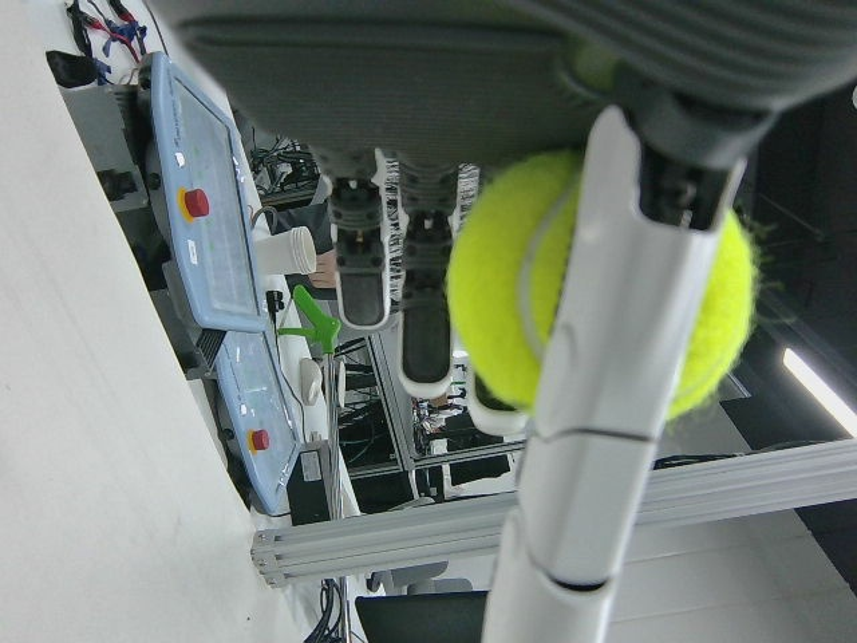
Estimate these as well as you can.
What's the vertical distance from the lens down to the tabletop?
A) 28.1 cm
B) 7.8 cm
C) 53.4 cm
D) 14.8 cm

A) 28.1 cm

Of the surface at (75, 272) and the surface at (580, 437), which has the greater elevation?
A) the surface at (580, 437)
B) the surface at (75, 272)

A) the surface at (580, 437)

